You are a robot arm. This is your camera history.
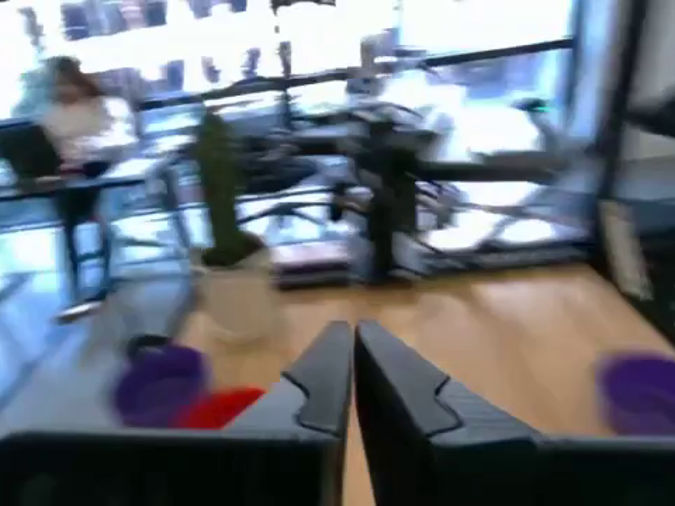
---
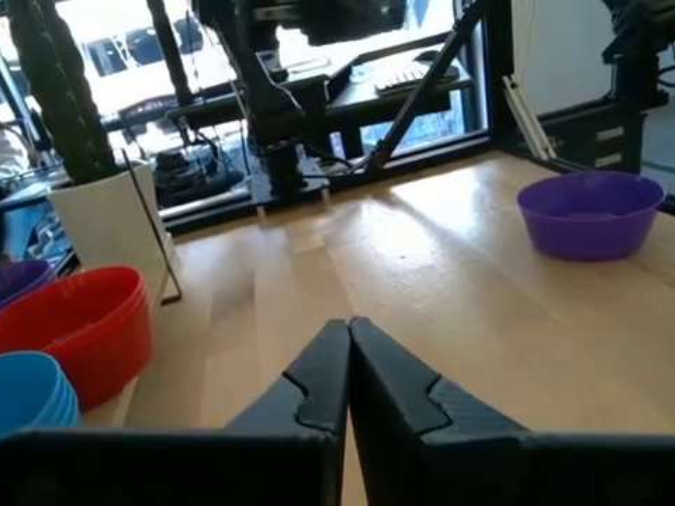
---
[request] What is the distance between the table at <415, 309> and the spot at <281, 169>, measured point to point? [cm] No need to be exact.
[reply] From the table at <415, 309> to the spot at <281, 169> it is 39cm.
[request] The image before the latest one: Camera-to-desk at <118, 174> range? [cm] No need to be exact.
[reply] The distance from the camera to the desk at <118, 174> is 196cm.
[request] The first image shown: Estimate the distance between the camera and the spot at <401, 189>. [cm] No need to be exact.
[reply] The photo places the spot at <401, 189> at a depth of 67cm.
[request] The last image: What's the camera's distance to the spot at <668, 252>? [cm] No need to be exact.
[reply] The distance between the lens and the spot at <668, 252> is 42cm.
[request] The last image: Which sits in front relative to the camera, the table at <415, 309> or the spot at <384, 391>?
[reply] Depth-wise, of the table at <415, 309> and the spot at <384, 391>, the nearer is the spot at <384, 391>.
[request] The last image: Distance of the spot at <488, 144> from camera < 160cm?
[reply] yes
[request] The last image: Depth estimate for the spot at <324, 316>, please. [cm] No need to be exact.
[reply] The distance between the lens and the spot at <324, 316> is 44cm.
